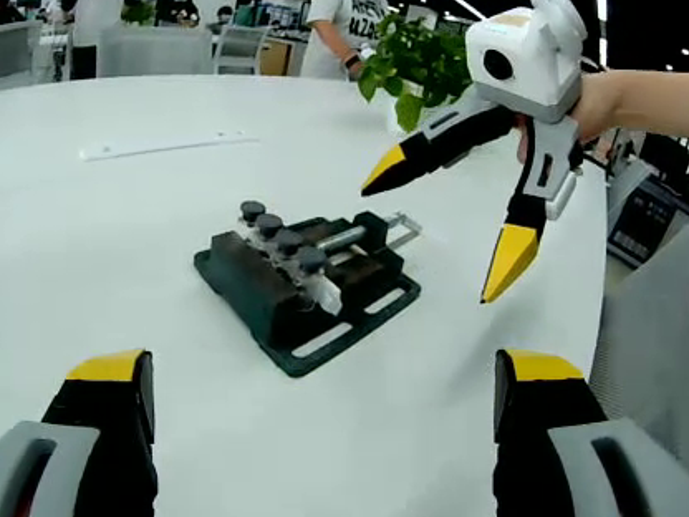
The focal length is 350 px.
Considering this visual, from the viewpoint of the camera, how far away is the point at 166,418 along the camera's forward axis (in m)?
0.165

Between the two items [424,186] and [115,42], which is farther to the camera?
[115,42]

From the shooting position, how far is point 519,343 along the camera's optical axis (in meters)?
0.289

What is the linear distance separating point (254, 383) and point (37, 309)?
16.9cm

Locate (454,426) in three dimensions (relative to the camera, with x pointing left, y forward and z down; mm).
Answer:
(-74, 207, 113)

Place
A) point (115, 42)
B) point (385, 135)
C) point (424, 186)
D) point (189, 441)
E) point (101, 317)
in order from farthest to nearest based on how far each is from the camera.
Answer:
point (115, 42) → point (385, 135) → point (424, 186) → point (101, 317) → point (189, 441)

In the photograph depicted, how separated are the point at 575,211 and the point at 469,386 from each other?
0.671 meters

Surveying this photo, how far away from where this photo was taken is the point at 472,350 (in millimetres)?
271

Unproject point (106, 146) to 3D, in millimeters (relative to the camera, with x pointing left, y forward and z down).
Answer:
(347, 409, -153)

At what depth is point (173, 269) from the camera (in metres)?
0.265

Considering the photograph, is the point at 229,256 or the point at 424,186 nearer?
the point at 229,256

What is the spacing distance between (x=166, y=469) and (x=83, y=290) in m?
0.153

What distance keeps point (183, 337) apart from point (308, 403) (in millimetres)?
94

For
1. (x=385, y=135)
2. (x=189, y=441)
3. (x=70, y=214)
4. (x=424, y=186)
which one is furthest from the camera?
(x=385, y=135)

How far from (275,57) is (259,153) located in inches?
147.45

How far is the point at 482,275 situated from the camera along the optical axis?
37.2 centimetres

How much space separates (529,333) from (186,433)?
0.297 metres

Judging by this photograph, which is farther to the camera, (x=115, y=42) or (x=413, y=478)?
(x=115, y=42)

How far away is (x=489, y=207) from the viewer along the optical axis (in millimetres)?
556

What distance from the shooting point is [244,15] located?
2844mm

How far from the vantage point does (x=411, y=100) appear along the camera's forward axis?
0.709 metres

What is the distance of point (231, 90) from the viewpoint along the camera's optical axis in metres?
0.866

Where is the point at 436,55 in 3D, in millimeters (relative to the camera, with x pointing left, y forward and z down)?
(-214, 666, -439)
